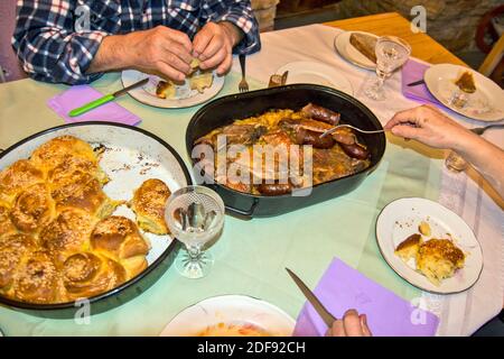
the lilac napkin at (365, 302) observed depth (millimeters) = 846
depth gap the knife at (105, 99) vs the spot at (108, 279) (millimeters) = 288
viewer distance to the spot at (336, 203) (millimeters) = 974
3D distance between the empty glass at (194, 227) and the white plate at (230, 316) (millimeters) = 142
estimated depth of the spot at (30, 270) (millimeters) = 777
the knife at (105, 99) / the lilac napkin at (365, 302) distance (millimeters) = 607
direct distance the spot at (336, 203)–the spot at (30, 270) (millimeters) = 500
depth to the white plate at (230, 316) (millimeters) = 793
